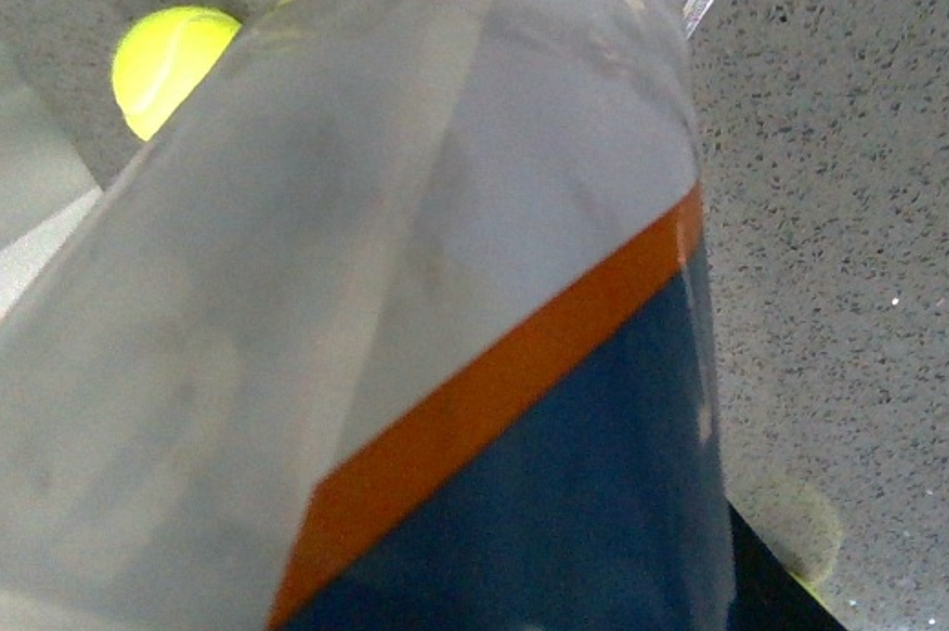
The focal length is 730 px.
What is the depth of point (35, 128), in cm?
45.5
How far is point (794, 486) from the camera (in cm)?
37.0
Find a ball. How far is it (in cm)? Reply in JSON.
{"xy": [170, 48], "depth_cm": 30.8}
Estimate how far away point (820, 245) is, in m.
0.288
